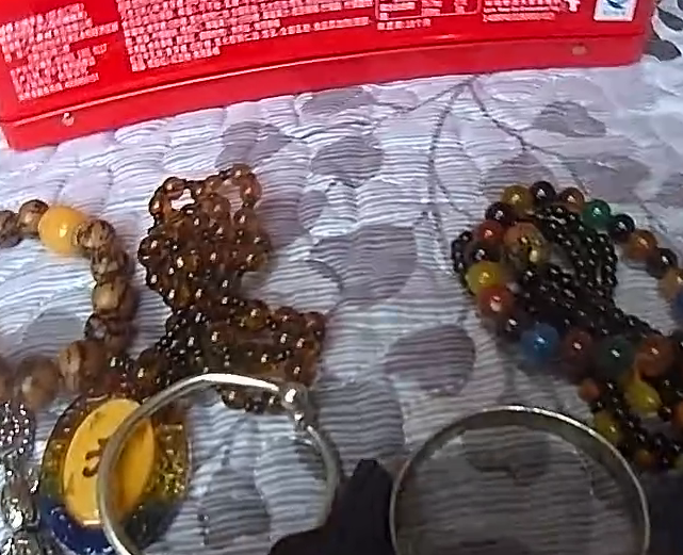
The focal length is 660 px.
From the viewpoint of this photo, the surface at x=178, y=507 is 12.4 cm away.
Along the camera's viewing axis, the surface at x=526, y=300 is 13.8 cm out.
As the crow flies, the surface at x=526, y=300 to the surface at x=270, y=351 is 5.7 cm.
Looking through the camera, the surface at x=270, y=351 is about 14.1 cm away.
The camera sees the surface at x=601, y=104 at a depth of 20.4 cm.
The distance between the lens and the surface at x=627, y=482 is 11.4 cm.
The z-distance from the camera to the surface at x=255, y=359 is 14.0 cm.
